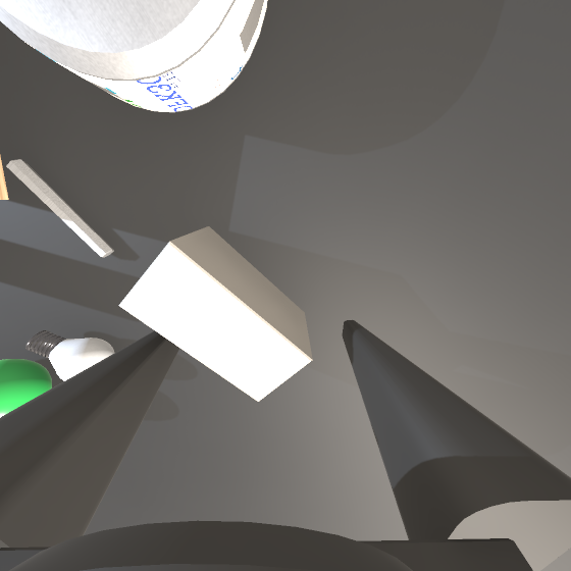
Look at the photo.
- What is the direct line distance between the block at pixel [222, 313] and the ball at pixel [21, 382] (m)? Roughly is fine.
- About 0.14 metres.
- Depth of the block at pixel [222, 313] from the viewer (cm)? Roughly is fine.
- About 8 centimetres.
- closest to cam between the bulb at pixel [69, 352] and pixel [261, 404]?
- The bulb at pixel [69, 352].
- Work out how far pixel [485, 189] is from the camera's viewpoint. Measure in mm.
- About 104 millimetres.
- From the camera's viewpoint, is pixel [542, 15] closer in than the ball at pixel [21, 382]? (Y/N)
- Y.
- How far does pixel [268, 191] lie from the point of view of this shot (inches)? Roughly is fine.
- About 4 inches.
